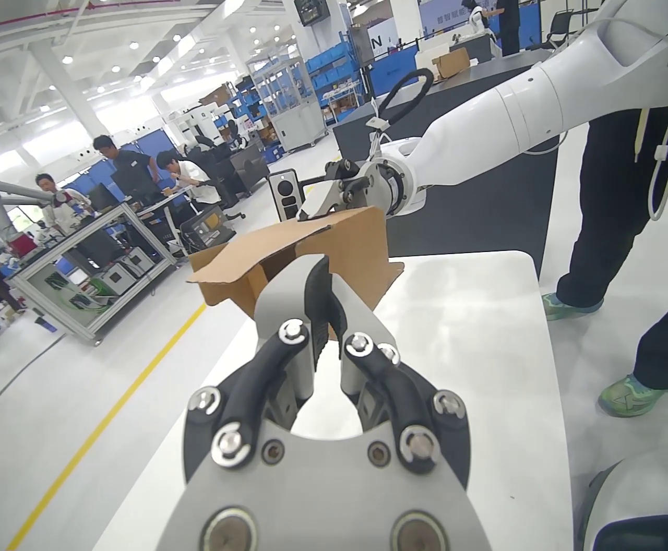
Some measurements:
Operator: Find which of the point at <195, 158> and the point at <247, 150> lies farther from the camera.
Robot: the point at <247, 150>
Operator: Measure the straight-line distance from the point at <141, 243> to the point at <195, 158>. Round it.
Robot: The distance is about 1.3 m.
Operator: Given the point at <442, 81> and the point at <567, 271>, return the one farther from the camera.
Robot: That's the point at <567, 271>.
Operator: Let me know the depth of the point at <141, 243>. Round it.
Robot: It's 2.9 m away.
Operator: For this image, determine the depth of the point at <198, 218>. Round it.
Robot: Maybe 2.8 m.
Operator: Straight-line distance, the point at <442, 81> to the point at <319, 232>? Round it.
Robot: roughly 1.1 m
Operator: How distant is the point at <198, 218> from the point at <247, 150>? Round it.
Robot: My estimate is 2.0 m.
